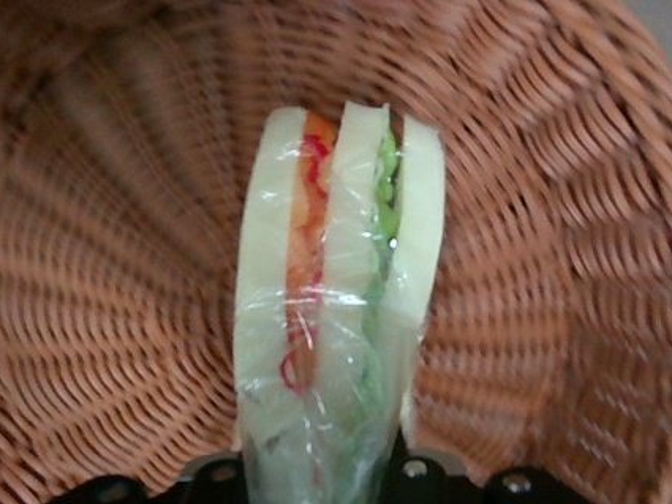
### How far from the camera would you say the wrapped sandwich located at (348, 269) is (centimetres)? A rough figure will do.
14

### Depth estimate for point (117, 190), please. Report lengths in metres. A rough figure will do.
0.22

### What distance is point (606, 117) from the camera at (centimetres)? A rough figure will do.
16

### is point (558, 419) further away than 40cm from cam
no

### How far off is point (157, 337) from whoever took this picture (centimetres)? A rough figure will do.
23

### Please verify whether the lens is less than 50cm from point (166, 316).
yes

